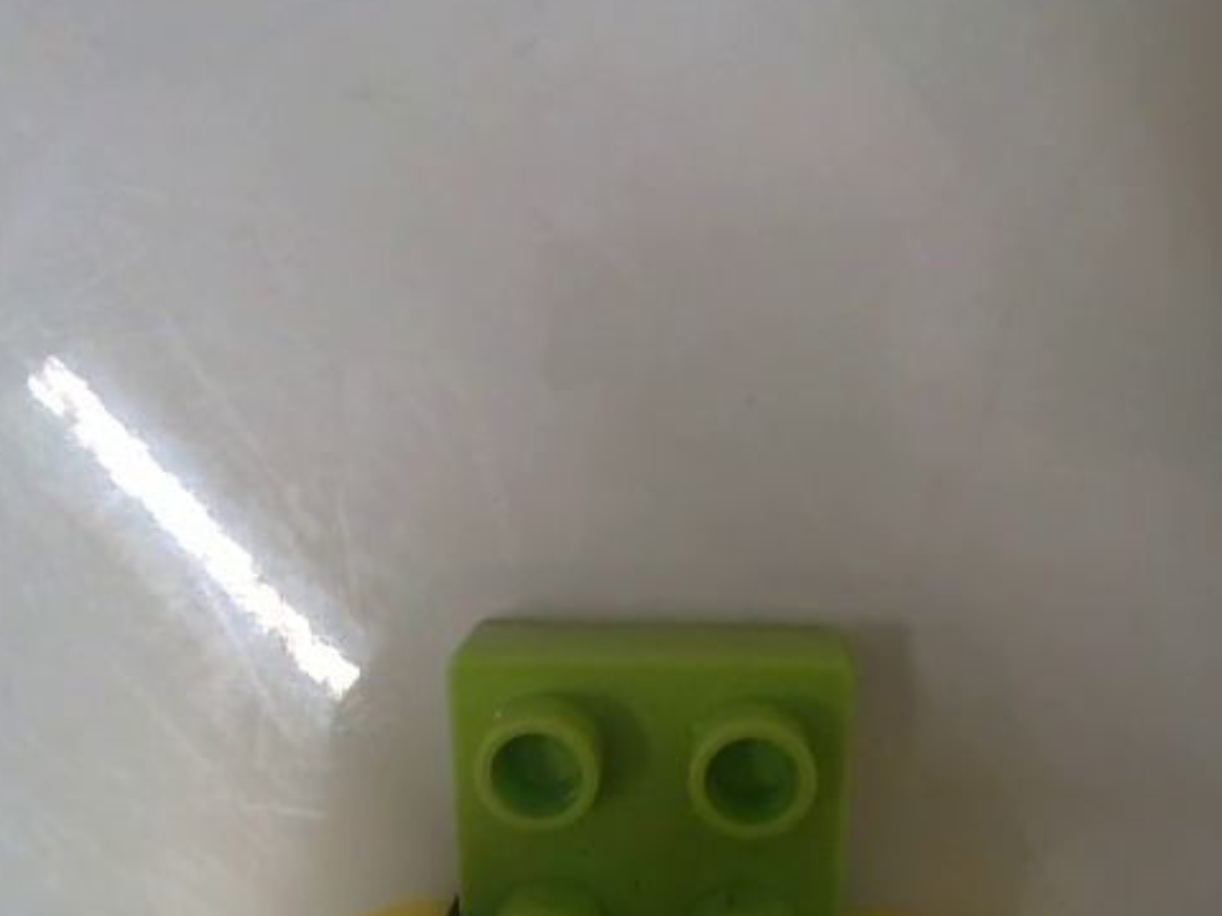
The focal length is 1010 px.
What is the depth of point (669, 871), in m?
0.079
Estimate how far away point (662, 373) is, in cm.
8.1
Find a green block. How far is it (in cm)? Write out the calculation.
Position in the image: (649, 771)
Edges: (465, 914), (838, 914)
Apparent span = 838 − 465 = 373 px
Real span ≈ 3.0 cm
Distance = focal length × real span / apparent span = 1010 × 3.0 / 373 = 8.1 cm
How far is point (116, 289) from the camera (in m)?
0.082
